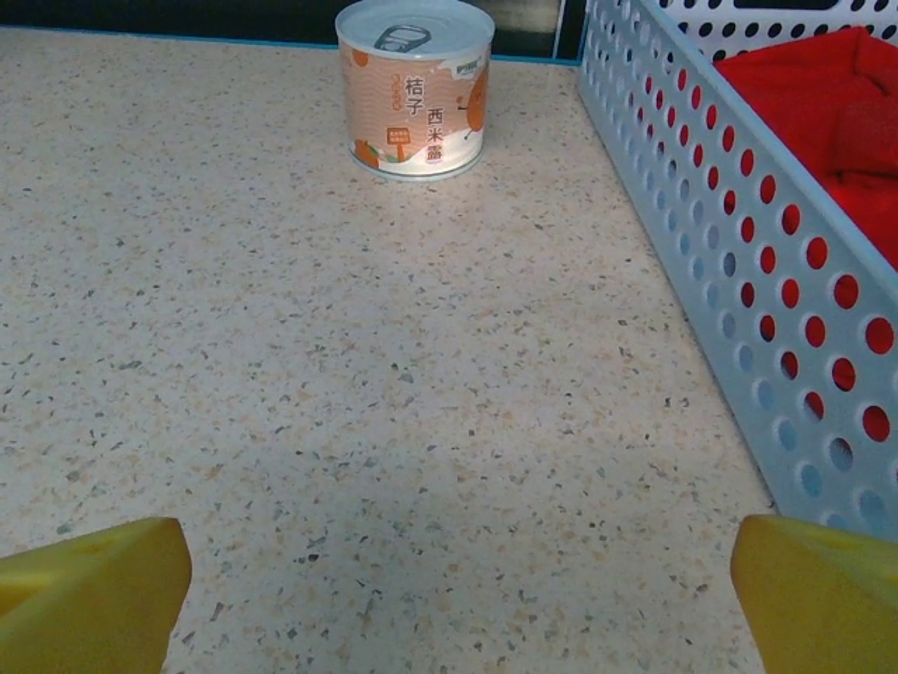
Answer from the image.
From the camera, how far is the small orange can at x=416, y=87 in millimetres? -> That's 246 millimeters.
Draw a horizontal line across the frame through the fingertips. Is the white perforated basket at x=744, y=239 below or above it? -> The white perforated basket at x=744, y=239 appears above the fingertips in the frame.
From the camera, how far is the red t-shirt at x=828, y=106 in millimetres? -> That's 285 millimeters.
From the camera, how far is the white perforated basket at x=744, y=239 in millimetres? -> That's 180 millimeters.
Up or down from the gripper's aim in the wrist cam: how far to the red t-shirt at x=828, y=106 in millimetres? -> A correction of 57 millimeters up.
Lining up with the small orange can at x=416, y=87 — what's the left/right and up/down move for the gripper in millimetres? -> Slide 18 millimeters to the left and 66 millimeters up.
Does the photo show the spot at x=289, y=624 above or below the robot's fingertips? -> The spot at x=289, y=624 appears below the robot's fingertips in the photo.
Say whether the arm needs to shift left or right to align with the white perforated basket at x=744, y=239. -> Hmm, right.
